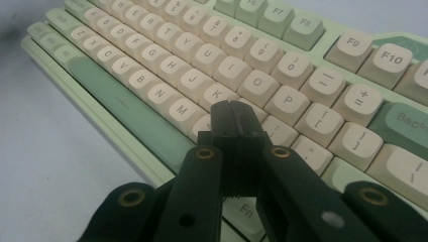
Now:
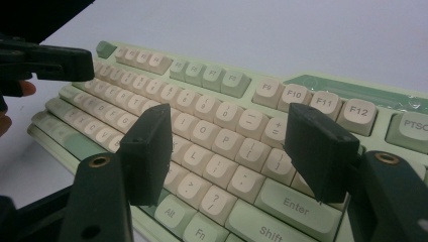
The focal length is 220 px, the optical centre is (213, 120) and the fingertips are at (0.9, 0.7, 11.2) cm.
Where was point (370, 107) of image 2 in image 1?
out of view
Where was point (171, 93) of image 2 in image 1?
[217, 28]
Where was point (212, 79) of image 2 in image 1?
[276, 19]
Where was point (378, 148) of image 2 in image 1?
out of view
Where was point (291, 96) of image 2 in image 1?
[386, 60]
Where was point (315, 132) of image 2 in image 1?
out of view
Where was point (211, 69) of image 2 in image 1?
[275, 6]
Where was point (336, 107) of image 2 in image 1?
out of view
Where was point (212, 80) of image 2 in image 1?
[276, 20]
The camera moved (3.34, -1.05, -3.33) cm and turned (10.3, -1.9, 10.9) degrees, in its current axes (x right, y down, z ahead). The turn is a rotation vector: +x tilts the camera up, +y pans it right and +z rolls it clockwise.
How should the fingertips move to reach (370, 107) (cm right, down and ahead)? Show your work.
Match in image 1: out of view, so can't triangulate
Depth by eye ≈ 12.2 cm
Right of the camera = (x − centre x) × depth ÷ focal length = (370 − 213) × 12.2 ÷ 220 = 8.7 cm
Down from the camera = (y − centre y) × depth ÷ focal length = (107 − 120) × 12.2 ÷ 220 = -0.7 cm
From the fingertips = (right, down, depth) − fingertips = (8.7, -0.7, 12.2) − (0.9, 0.7, 11.2) = (7.8, -1.4, 1.0) cm
Would closing now pinch that exact spot? no
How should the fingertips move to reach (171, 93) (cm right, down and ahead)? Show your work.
Match in image 1: (217, 28)
Lens distortion: small
Without the rotation = (217, 28) rotated by (-10.3, 1.9, -10.9) degrees = (211, 72)
Shift in x = 211 − 171 = 40 px
Pixels from centre = 211 − 213 = -2 px
Depth = (focal length × move right − pixels from centre × move ahead) ÷ shift = (220 × 3.34 − (-2) × (-3.33)) ÷ 40 = (734.8 − 6.66) ÷ 40 = 728.14 ÷ 40 = 18.2 cm
Right of the camera = (x − centre x) × depth ÷ focal length = (171 − 213) × 18.2 ÷ 220 = -3.5 cm
Down from the camera = (y − centre y) × depth ÷ focal length = (93 − 120) × 18.2 ÷ 220 = -2.2 cm
From the fingertips = (right, down, depth) − fingertips = (-3.5, -2.2, 18.2) − (0.9, 0.7, 11.2) = (-4.4, -2.9, 7.0) cm
Would closing now pinch that exact spot? no
